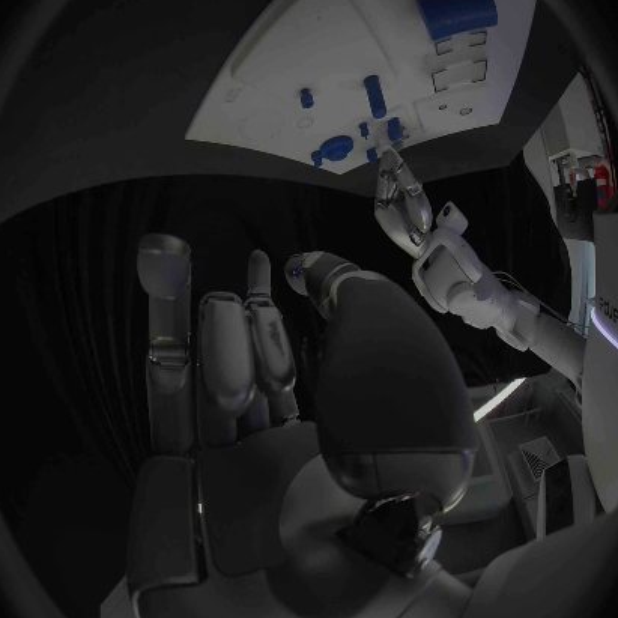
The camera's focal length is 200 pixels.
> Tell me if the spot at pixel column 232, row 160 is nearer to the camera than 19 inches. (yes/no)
yes
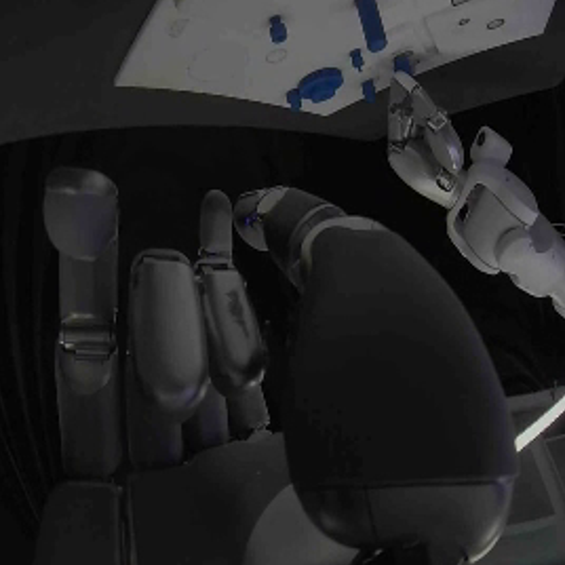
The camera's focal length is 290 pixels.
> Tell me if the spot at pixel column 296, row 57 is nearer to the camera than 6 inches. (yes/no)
no
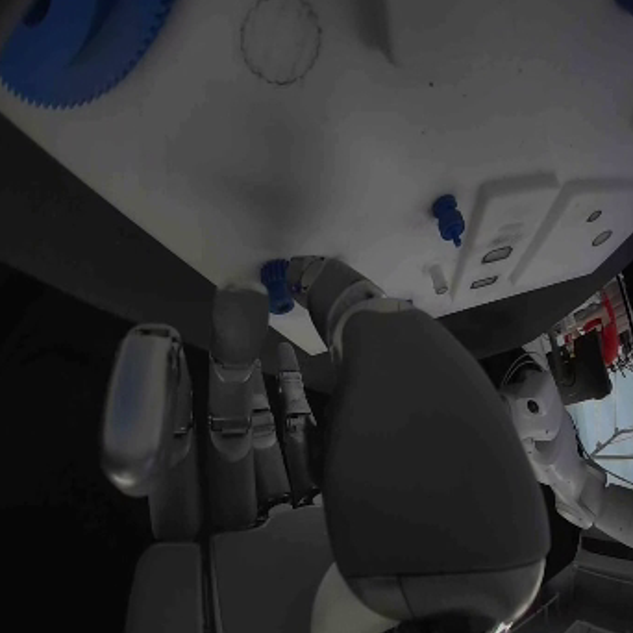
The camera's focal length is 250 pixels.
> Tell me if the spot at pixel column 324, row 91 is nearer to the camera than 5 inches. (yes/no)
yes
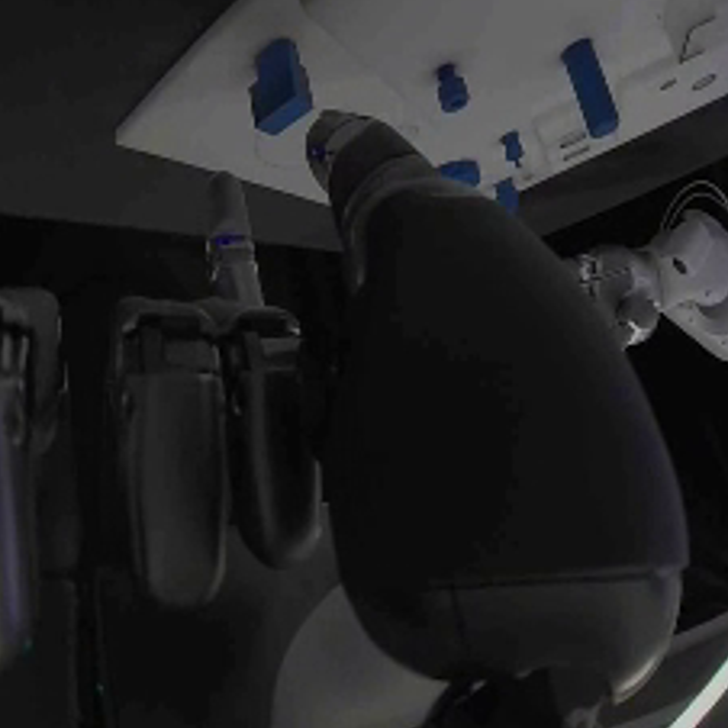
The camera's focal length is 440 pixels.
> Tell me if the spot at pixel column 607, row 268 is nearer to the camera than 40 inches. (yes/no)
yes
